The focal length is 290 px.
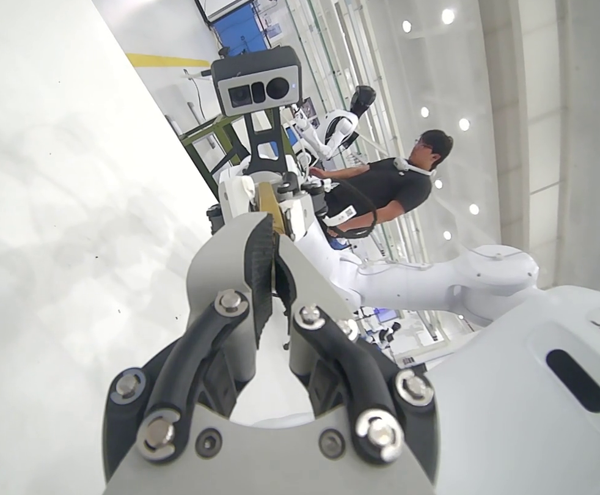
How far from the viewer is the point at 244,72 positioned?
20.5 cm

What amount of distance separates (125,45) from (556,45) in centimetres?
409.7

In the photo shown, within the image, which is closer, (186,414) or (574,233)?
(186,414)

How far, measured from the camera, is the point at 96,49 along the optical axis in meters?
0.41

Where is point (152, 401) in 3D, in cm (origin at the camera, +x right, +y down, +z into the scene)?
(-3.3, 3.5, 6.4)

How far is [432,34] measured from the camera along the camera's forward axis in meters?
4.19

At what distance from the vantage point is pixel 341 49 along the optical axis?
504.1 cm

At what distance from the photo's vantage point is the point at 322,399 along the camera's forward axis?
8.6 cm

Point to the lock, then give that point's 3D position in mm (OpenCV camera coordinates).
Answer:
(266, 199), at (-18, -25, 150)

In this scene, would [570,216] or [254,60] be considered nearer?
[254,60]

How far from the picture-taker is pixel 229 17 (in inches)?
185.53

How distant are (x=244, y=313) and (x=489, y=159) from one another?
5432 millimetres

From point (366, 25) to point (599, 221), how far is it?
429.1 centimetres

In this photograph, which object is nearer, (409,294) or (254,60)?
(254,60)

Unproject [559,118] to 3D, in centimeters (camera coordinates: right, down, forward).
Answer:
(306.1, -150.8, 340.6)

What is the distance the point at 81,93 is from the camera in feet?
1.13

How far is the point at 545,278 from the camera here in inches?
192.16

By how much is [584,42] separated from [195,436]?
13.933ft
